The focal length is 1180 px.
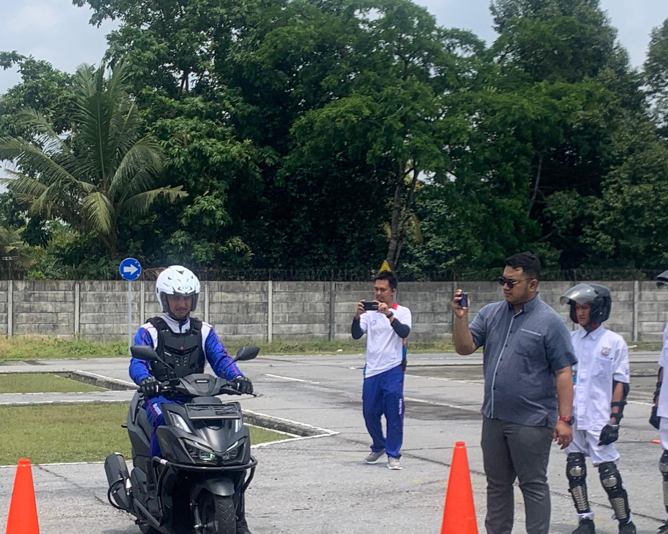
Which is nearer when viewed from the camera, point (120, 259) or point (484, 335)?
point (484, 335)

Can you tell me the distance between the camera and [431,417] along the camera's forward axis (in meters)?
16.4

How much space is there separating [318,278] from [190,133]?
5969 mm

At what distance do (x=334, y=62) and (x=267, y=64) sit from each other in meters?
2.14

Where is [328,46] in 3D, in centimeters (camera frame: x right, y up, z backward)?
(-17, 697, -3780)

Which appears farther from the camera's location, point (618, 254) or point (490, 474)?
point (618, 254)

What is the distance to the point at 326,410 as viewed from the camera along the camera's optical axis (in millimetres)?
17161

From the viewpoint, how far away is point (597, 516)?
360 inches

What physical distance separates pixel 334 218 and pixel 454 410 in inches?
945

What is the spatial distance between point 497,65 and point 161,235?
1229 centimetres

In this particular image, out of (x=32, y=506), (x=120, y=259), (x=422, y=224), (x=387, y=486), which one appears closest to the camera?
(x=32, y=506)

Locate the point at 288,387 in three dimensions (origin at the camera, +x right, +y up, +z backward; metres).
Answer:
(-0.84, -2.21, -21.51)

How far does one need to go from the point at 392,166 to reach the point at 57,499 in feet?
96.1

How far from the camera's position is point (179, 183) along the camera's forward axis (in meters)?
36.9

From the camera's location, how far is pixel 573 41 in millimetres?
42335

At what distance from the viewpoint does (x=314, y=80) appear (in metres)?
38.4

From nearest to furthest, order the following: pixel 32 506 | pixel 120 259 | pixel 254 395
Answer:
pixel 32 506 → pixel 254 395 → pixel 120 259

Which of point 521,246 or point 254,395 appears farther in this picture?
point 521,246

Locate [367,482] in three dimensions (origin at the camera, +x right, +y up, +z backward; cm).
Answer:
(30, -193, -1050)

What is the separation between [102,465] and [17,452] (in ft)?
4.15

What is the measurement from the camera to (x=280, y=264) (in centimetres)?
4016

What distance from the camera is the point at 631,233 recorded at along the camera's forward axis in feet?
128

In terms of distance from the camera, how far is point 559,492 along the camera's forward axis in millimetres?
10110
